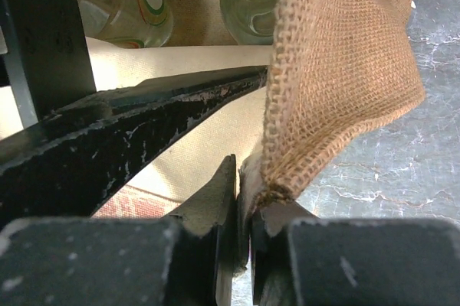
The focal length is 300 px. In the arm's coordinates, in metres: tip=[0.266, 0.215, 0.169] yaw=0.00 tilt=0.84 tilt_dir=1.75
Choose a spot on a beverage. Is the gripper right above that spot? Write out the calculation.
Beverage: pixel (238, 6)
Where the gripper would land: (274, 140)
Error right in the image ≈ -0.007 m
Error up in the image ≈ 0.087 m
Image right, in the arm's axes = (cos(yaw), sin(yaw)) = (cos(0.00), sin(0.00)) = (1.000, 0.000)
Image up, in the arm's axes = (-sin(yaw), cos(yaw)) = (0.000, 1.000)
Move = error right × image right + error up × image up = -0.007 × (1.000, 0.000) + 0.087 × (0.000, 1.000) = (-0.007, 0.087) m
Goal = tip + move = (0.266, 0.215) + (-0.007, 0.087) = (0.259, 0.302) m
Length of the move = √((-0.007)² + 0.087²) = 0.087 m
Lined up (within 0.02 m)? 0.087 ≥ 0.02, so no
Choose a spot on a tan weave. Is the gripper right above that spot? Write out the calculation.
Tan weave: pixel (345, 78)
Where the gripper would land: (274, 140)
Error right in the image ≈ 0.048 m
Error up in the image ≈ 0.042 m
Image right, in the arm's axes = (cos(yaw), sin(yaw)) = (cos(0.00), sin(0.00)) = (1.000, 0.000)
Image up, in the arm's axes = (-sin(yaw), cos(yaw)) = (0.000, 1.000)
Move = error right × image right + error up × image up = 0.048 × (1.000, 0.000) + 0.042 × (0.000, 1.000) = (0.048, 0.042) m
Goal = tip + move = (0.266, 0.215) + (0.048, 0.042) = (0.314, 0.257) m
Length of the move = √(0.048² + 0.042²) = 0.064 m
Lined up (within 0.02 m)? 0.064 ≥ 0.02, so no
